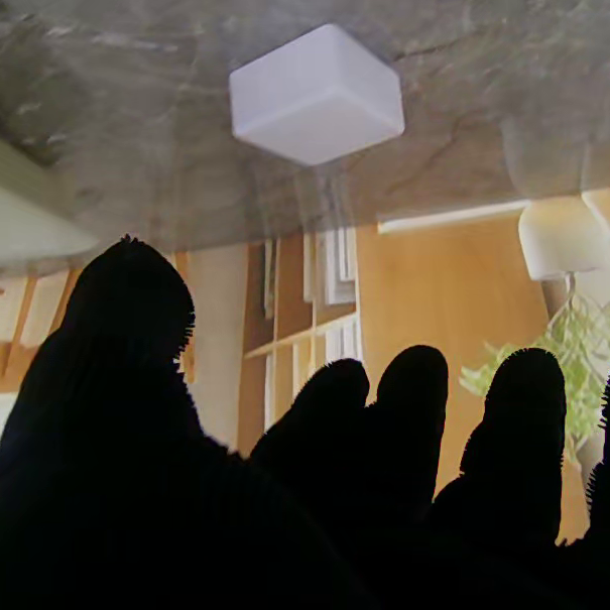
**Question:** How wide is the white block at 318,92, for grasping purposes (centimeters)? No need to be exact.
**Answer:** 7 cm

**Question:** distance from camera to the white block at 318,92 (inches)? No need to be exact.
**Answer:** 9 in

